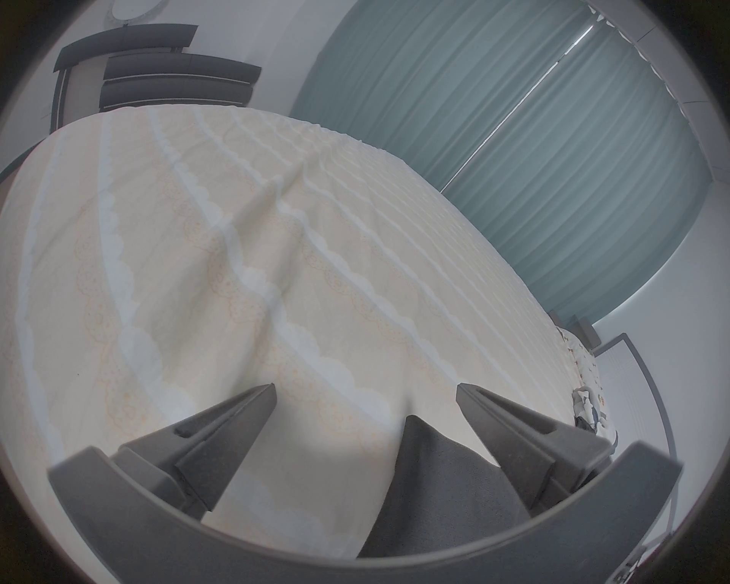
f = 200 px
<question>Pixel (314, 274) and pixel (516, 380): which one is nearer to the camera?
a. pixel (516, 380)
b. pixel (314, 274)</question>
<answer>b.</answer>
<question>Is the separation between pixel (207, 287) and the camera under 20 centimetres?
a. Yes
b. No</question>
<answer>a.</answer>
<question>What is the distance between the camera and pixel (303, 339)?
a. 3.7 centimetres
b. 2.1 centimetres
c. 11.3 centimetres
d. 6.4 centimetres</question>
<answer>c.</answer>
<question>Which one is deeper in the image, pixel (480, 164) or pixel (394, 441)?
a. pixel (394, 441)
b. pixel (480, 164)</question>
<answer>b.</answer>
